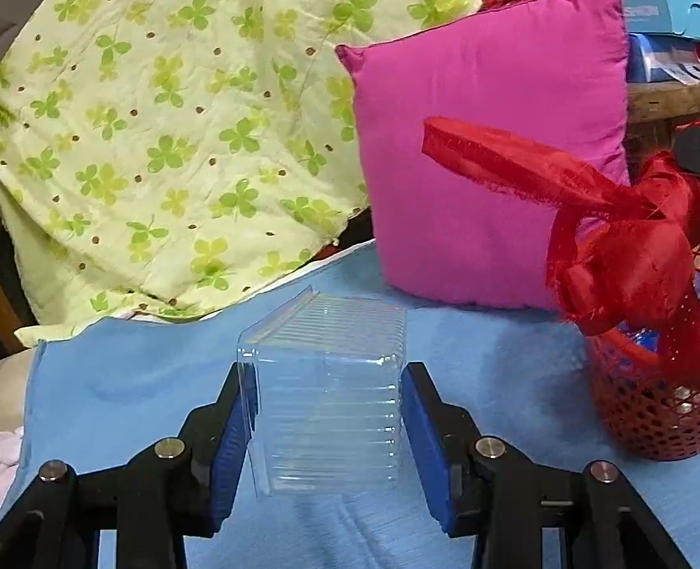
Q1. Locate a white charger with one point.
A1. This image doesn't seem to have a white charger in it.

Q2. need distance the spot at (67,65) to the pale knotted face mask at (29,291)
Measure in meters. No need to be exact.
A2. I don't see the pale knotted face mask anywhere in the frame.

Q3. Now find how far the spot at (313,559) is from the spot at (70,82). Measure in meters. No need to be exact.
A3. 1.16 m

Q4. What's the z-distance of the pink pillow at (465,79) from the camera, in meters? No need to be exact.
A4. 0.38 m

Q5. Locate a green clover quilt with one point.
A5. (195,117)

Q6. Does this frame include the red ribbon? Write 1 for yes and 0 for no.
A6. 1

